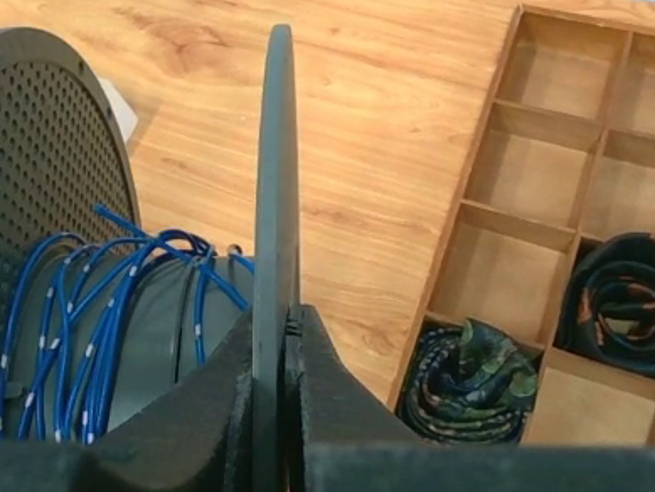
In this picture, how far from the camera is the point at (342, 69) (inches)? 24.6in
How far does the point at (563, 26) lie from the point of view of this shot (inches)? 22.1in
Please report the distance between the lens and the point at (645, 388). Report lengths in inches. 18.5in
Roughly how far is the point at (96, 260) from the point at (374, 83) in the actual scene (inches)? 18.7in
Please tell me the depth of the point at (374, 83) as seen from the camera. Report lengths in inches. 24.2in
Of the point at (440, 235) and the point at (96, 260), is the latter farther from the camera? No
